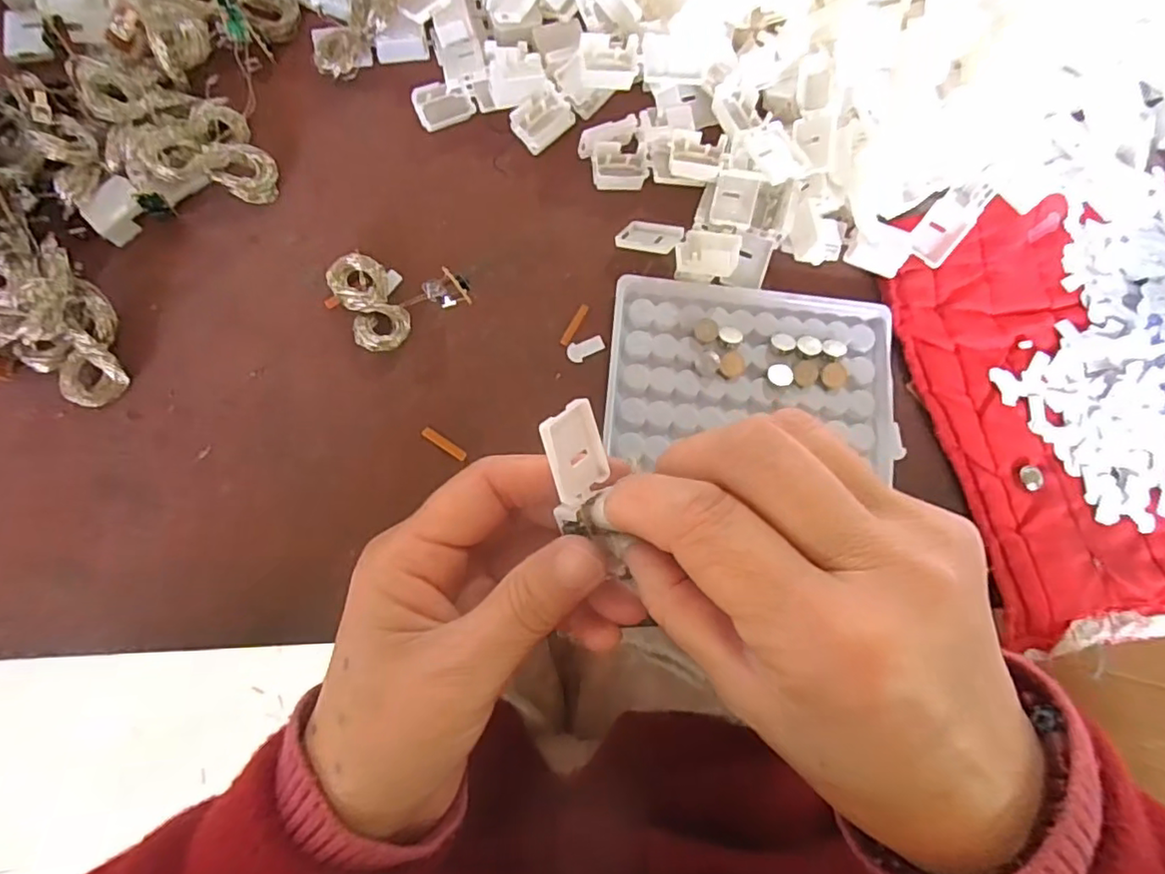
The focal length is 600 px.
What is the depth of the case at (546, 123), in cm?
29.1
